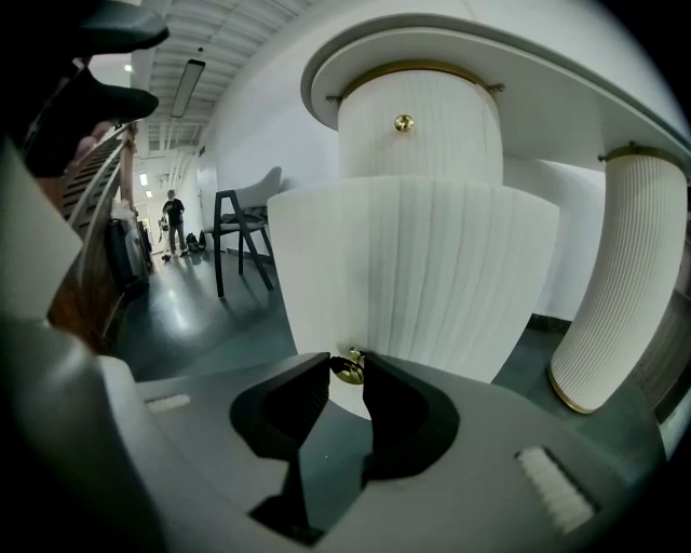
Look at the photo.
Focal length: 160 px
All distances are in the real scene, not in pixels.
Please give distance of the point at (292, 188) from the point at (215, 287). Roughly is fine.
90 centimetres
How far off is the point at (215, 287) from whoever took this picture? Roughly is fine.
100 centimetres
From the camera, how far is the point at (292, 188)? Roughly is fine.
102 centimetres
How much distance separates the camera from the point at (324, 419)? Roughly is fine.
36 centimetres
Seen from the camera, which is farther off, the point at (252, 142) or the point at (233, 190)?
The point at (252, 142)
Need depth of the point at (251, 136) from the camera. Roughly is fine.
108 centimetres
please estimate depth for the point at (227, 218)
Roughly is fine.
88 centimetres
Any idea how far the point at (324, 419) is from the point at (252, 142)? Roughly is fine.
191 centimetres
